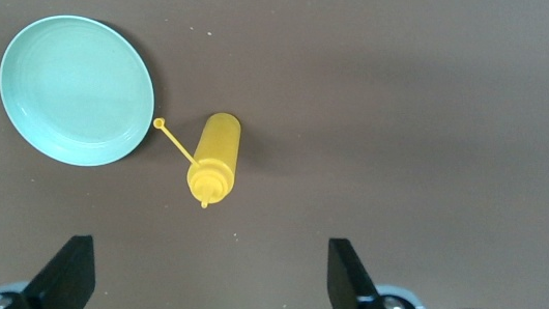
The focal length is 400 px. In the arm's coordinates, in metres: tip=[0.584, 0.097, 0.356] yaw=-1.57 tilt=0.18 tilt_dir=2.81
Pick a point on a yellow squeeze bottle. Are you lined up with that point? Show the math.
Yellow squeeze bottle: pixel (210, 176)
Spot straight below the gripper: (247, 67)
Error right in the image ~ -0.031 m
Error up in the image ~ -0.077 m
Image right, in the arm's axes = (cos(yaw), sin(yaw)) = (cos(-1.57), sin(-1.57)) = (0.001, -1.000)
Image up, in the arm's axes = (-sin(yaw), cos(yaw)) = (1.000, 0.001)
Move = error right * image right + error up * image up = -0.031 * (0.001, -1.000) + (-0.077) * (1.000, 0.001) = (-0.077, 0.031) m
Target = tip + move = (0.584, 0.097) + (-0.077, 0.031) = (0.507, 0.128) m
Distance to move = sqrt((-0.077)**2 + 0.031**2) = 0.083 m
Lined up (within 0.02 m)? 0.083 >= 0.02, so no
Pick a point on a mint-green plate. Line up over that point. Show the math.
Mint-green plate: pixel (77, 91)
Spot straight below the gripper: (247, 67)
Error right in the image ~ -0.225 m
Error up in the image ~ -0.033 m
Image right, in the arm's axes = (cos(yaw), sin(yaw)) = (cos(-1.57), sin(-1.57)) = (0.001, -1.000)
Image up, in the arm's axes = (-sin(yaw), cos(yaw)) = (1.000, 0.001)
Move = error right * image right + error up * image up = -0.225 * (0.001, -1.000) + (-0.033) * (1.000, 0.001) = (-0.033, 0.225) m
Target = tip + move = (0.584, 0.097) + (-0.033, 0.225) = (0.551, 0.322) m
Distance to move = sqrt((-0.033)**2 + 0.225**2) = 0.227 m
Already lined up (within 0.02 m)? 0.227 >= 0.02, so no
